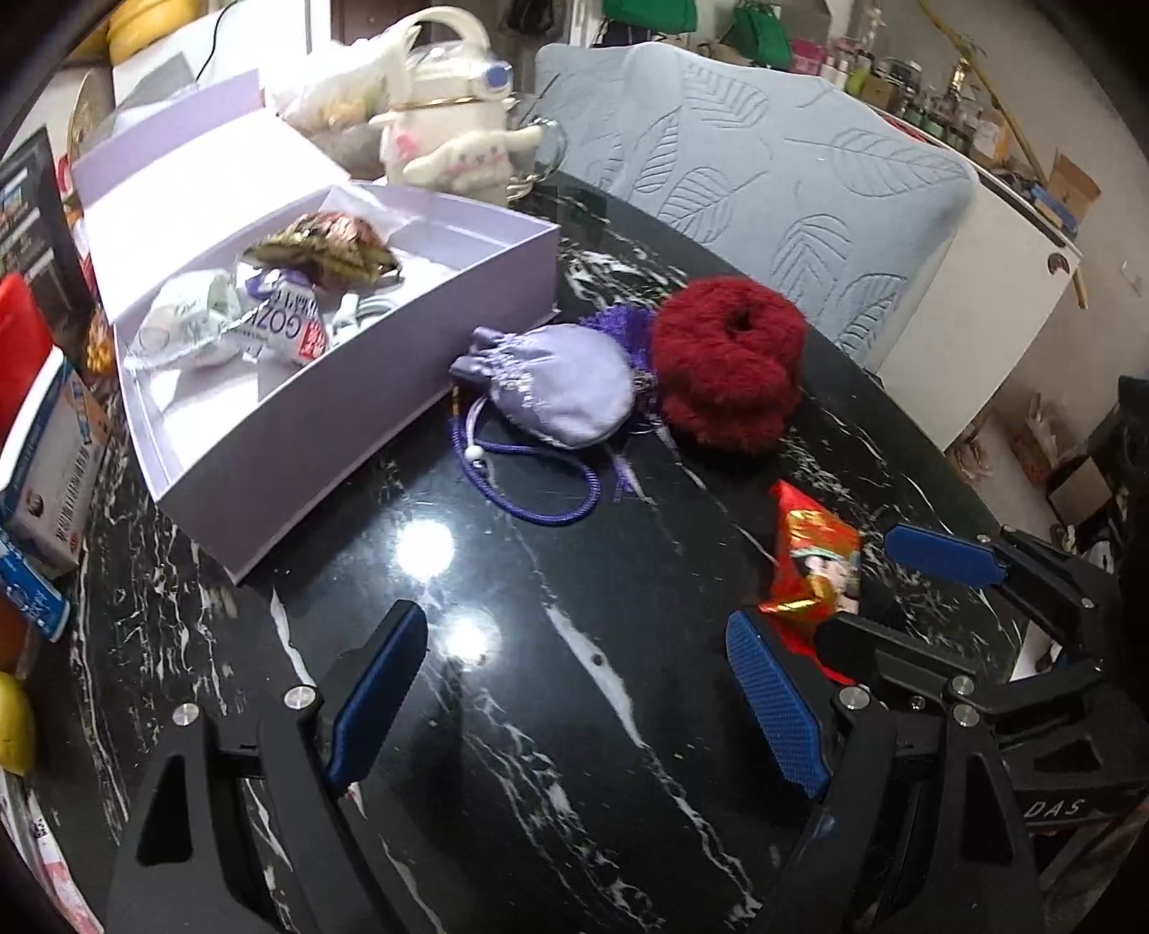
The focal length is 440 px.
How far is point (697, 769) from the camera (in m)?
0.122
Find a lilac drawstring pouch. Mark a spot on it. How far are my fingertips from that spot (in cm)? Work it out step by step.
Where the fingertips would meet: pixel (571, 601), depth: about 13.1 cm
Lilac drawstring pouch: pixel (560, 381), depth: about 17.2 cm
Ahead = object depth - fingertip depth = 17.2 - 13.1 = 4.1 cm
Right of the fingertips: about -0.4 cm
Down from the fingertips: about -7.7 cm
Distance = sqrt(ahead^2 + right^2 + down^2) = sqrt(4.1^2 + (-0.4)^2 + (-7.7)^2) = 8.7 cm
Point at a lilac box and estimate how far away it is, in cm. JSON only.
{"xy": [241, 445], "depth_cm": 11.9}
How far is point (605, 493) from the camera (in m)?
0.181
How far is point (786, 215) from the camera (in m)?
0.352
